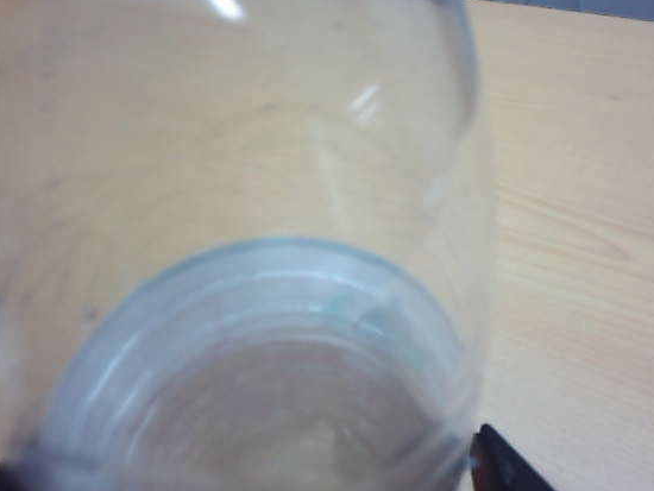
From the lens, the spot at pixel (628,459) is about 0.205 m away.
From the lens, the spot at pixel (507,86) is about 0.442 m away.
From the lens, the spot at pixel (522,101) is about 0.421 m away.
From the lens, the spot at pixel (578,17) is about 0.555 m away.
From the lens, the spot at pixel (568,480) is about 0.200 m away.
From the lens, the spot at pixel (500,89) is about 0.439 m away.
